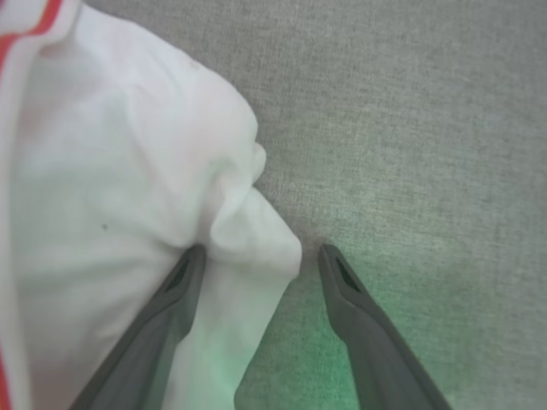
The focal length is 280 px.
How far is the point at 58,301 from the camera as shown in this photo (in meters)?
0.09

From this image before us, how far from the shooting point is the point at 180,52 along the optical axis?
0.10 metres

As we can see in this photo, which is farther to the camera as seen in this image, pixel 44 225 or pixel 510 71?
pixel 510 71

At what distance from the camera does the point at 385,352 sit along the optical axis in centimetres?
6.6

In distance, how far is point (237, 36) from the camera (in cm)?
11.3

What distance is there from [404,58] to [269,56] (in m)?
0.06

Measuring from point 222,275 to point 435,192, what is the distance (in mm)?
85

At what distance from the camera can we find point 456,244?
0.356 ft

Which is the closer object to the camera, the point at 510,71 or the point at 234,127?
the point at 234,127

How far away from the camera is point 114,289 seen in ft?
0.30

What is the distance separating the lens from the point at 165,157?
0.309 feet

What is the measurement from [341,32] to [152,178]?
9.7 centimetres

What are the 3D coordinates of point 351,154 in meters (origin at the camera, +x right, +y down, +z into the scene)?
(0.030, -0.019, 0.110)

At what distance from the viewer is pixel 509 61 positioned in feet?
0.41

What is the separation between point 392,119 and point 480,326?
8.4cm

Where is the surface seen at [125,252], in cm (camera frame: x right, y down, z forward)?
(-5.1, 1.6, 9.3)

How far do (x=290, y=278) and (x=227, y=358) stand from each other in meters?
0.03

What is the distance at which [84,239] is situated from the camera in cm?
9.2

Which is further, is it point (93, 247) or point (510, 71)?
point (510, 71)

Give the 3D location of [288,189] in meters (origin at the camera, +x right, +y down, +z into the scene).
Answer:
(0.005, -0.006, 0.105)
